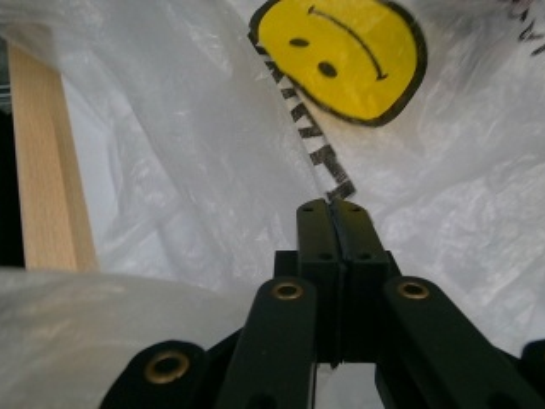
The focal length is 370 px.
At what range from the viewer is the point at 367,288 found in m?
0.08

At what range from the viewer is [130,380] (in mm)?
54

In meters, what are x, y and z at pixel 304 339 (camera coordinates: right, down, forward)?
(0.005, 0.021, 0.057)

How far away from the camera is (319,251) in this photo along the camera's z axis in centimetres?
8.3

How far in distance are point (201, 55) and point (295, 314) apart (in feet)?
0.60

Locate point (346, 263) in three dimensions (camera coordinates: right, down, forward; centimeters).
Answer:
(1.6, 1.3, 8.0)

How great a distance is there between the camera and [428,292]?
6.8 cm

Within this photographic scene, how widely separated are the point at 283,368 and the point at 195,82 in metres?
0.18

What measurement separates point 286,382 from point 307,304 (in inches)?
0.71

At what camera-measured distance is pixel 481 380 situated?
0.155ft

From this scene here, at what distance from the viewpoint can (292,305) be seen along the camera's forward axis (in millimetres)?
66

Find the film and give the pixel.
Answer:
(489,154)

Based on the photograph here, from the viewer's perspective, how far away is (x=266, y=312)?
65 mm

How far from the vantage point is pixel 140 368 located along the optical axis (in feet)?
0.18

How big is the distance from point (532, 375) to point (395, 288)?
25mm
